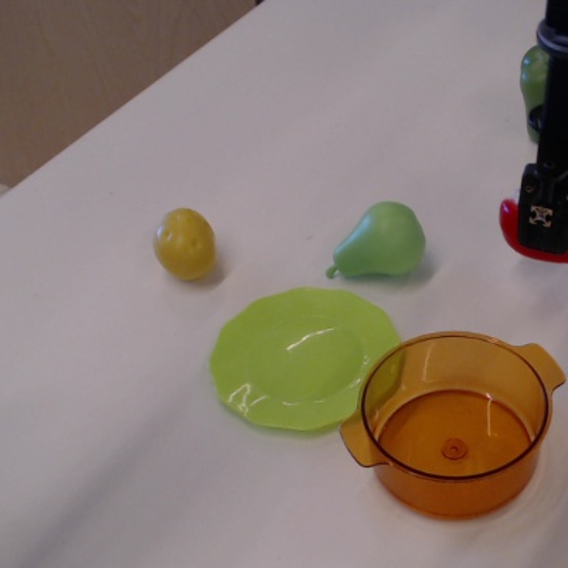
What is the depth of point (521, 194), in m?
0.414
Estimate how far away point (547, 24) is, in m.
0.384
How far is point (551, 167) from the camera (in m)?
0.389
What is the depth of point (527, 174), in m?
0.411
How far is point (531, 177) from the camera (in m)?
0.408
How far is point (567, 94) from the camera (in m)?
0.395
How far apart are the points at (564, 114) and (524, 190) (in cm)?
3.9
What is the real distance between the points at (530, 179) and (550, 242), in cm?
4.3
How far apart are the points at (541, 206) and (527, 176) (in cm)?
2.0
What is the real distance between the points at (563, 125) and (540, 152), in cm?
2.0
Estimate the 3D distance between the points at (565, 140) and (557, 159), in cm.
1.7
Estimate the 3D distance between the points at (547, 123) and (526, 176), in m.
0.026
